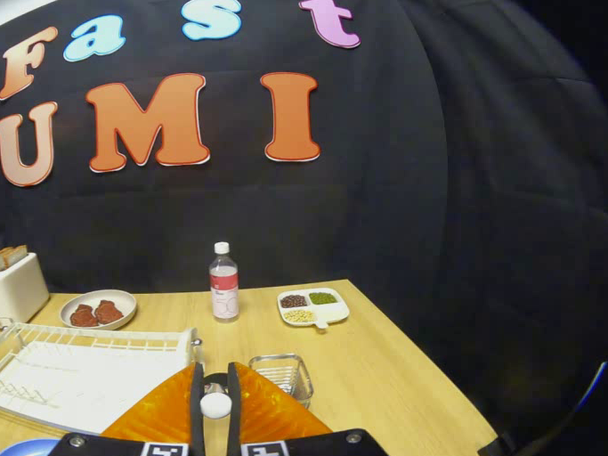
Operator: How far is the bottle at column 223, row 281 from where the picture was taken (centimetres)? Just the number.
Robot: 54.1
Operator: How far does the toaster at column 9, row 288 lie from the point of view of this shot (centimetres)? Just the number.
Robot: 36.8
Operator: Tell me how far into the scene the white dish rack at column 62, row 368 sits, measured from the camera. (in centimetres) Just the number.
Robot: 31.1
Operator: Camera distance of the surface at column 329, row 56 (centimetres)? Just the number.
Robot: 72.7
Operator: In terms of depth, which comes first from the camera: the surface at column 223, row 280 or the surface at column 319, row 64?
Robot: surface at column 223, row 280
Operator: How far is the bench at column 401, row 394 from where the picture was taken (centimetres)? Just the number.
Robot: 36.4
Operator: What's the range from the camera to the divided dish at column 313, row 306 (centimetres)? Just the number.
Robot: 62.0
